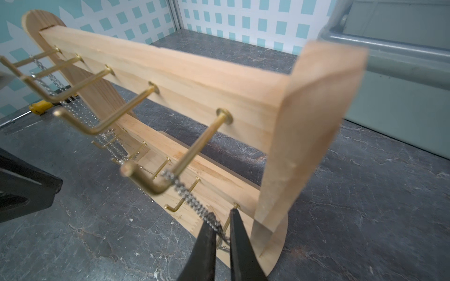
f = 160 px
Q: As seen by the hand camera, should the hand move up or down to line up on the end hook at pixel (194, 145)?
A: up
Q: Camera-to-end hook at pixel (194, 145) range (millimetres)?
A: 50
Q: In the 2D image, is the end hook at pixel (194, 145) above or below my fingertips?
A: above
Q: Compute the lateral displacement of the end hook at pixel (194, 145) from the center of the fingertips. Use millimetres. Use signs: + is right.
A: -9
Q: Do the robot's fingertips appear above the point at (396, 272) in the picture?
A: yes
